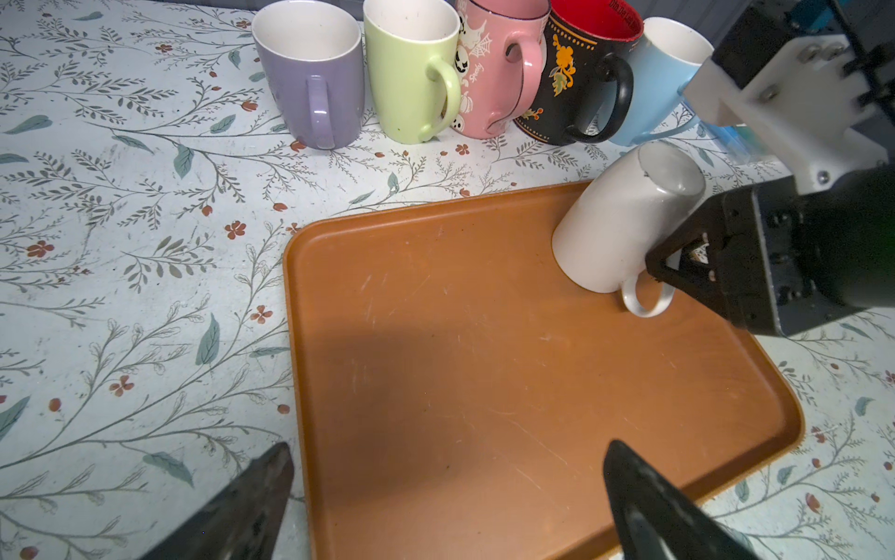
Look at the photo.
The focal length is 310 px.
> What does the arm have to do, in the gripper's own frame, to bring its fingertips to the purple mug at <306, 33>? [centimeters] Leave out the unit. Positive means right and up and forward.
-13.0, +15.0, +30.2
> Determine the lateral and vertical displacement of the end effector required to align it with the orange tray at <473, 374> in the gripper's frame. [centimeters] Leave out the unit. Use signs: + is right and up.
+2.2, -7.8
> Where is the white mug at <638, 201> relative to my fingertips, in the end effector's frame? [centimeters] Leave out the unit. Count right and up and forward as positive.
+13.7, +3.5, +15.7
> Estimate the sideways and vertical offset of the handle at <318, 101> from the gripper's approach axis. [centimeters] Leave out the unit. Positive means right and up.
-9.9, +9.4
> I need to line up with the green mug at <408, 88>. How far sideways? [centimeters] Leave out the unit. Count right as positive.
-3.1
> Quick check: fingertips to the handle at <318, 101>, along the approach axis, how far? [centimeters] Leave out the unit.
22.1
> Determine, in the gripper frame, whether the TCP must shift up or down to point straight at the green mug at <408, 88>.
up
